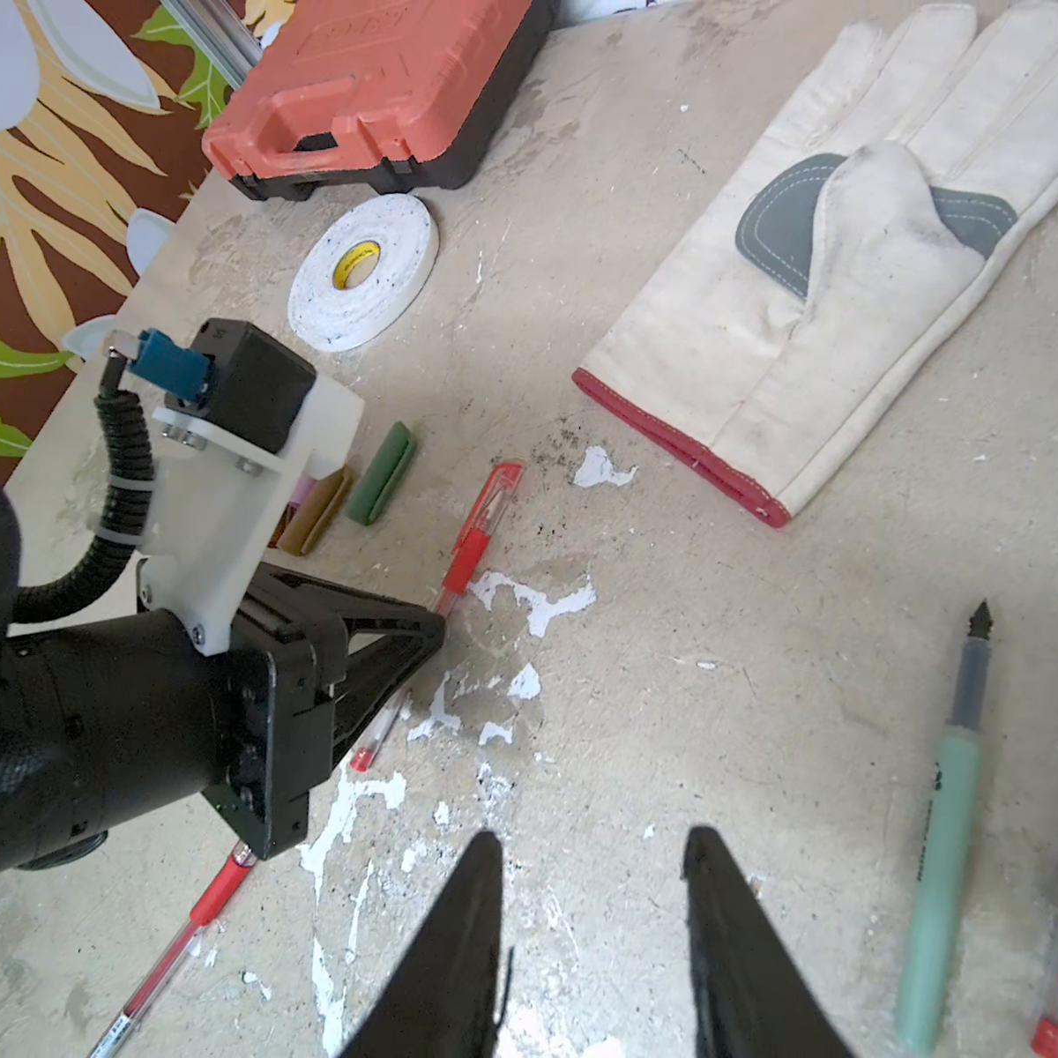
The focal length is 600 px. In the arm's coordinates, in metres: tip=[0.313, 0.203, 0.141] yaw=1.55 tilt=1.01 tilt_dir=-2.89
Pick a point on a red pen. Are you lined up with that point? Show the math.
Red pen: at (491, 509)
Where the gripper would land if it went straight down: (730, 860)
Offset right in the picture ≈ -0.096 m
Offset up in the picture ≈ 0.142 m
Picture right, in the arm's axes = (cos(yaw), sin(yaw)) = (cos(1.55), sin(1.55)) = (0.021, 1.000)
Picture up, in the arm's axes = (-sin(yaw), cos(yaw)) = (-1.000, 0.021)
Move = offset right × picture right + offset up × picture up = -0.096 × (0.021, 1.000) + 0.142 × (-1.000, 0.021) = (-0.144, -0.093) m
Goal = tip + move = (0.313, 0.203) + (-0.144, -0.093) = (0.169, 0.110) m
Distance to move = √((-0.144)² + (-0.093)²) = 0.171 m
Lined up (within 0.02 m)? 0.171 ≥ 0.02, so no
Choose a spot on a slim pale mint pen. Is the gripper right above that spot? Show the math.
Slim pale mint pen: at (949, 828)
Where the gripper would land if it went straight down: (730, 860)
Offset right in the picture ≈ 0.066 m
Offset up in the picture ≈ 0.007 m
Picture right, in the arm's axes = (cos(yaw), sin(yaw)) = (cos(1.55), sin(1.55)) = (0.021, 1.000)
Picture up, in the arm's axes = (-sin(yaw), cos(yaw)) = (-1.000, 0.021)
Move = offset right × picture right + offset up × picture up = 0.066 × (0.021, 1.000) + 0.007 × (-1.000, 0.021) = (-0.006, 0.066) m
Goal = tip + move = (0.313, 0.203) + (-0.006, 0.066) = (0.307, 0.269) m
Distance to move = √((-0.006)² + 0.066²) = 0.066 m
Lined up (within 0.02 m)? 0.066 ≥ 0.02, so no
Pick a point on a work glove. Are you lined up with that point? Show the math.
Work glove: at (937, 134)
Where the gripper would land if it went straight down: (730, 860)
Offset right in the picture ≈ 0.127 m
Offset up in the picture ≈ 0.262 m
Picture right, in the arm's axes = (cos(yaw), sin(yaw)) = (cos(1.55), sin(1.55)) = (0.021, 1.000)
Picture up, in the arm's axes = (-sin(yaw), cos(yaw)) = (-1.000, 0.021)
Move = offset right × picture right + offset up × picture up = 0.127 × (0.021, 1.000) + 0.262 × (-1.000, 0.021) = (-0.259, 0.133) m
Goal = tip + move = (0.313, 0.203) + (-0.259, 0.133) = (0.054, 0.336) m
Distance to move = √((-0.259)² + 0.133²) = 0.291 m
Lined up (within 0.02 m)? 0.291 ≥ 0.02, so no
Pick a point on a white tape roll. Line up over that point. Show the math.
White tape roll: at (368, 266)
Where the gripper would land if it went straight down: (730, 860)
Offset right in the picture ≈ -0.208 m
Offset up in the picture ≈ 0.347 m
Picture right, in the arm's axes = (cos(yaw), sin(yaw)) = (cos(1.55), sin(1.55)) = (0.021, 1.000)
Picture up, in the arm's axes = (-sin(yaw), cos(yaw)) = (-1.000, 0.021)
Move = offset right × picture right + offset up × picture up = -0.208 × (0.021, 1.000) + 0.347 × (-1.000, 0.021) = (-0.351, -0.201) m
Goal = tip + move = (0.313, 0.203) + (-0.351, -0.201) = (-0.038, 0.002) m
Distance to move = √((-0.351)² + (-0.201)²) = 0.404 m
Lined up before moving (within 0.02 m)? 0.404 ≥ 0.02, so no
